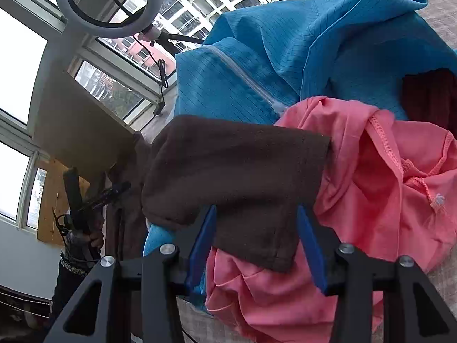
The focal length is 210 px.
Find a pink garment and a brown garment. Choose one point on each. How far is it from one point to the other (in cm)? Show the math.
Pink garment: pixel (400, 185), depth ≈ 11.4 cm
Brown garment: pixel (254, 170), depth ≈ 15.8 cm
Gap in the image plane ≈ 9.4 cm
Depth gap = 15.8 − 11.4 = 4.4 cm
Straight-line distance = √(gap in the image plane² + depth gap²) = √(9.4² + 4.4²) = 10.4 cm
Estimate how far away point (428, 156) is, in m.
0.135
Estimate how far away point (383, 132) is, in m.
0.132
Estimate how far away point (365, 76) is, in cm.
18.5
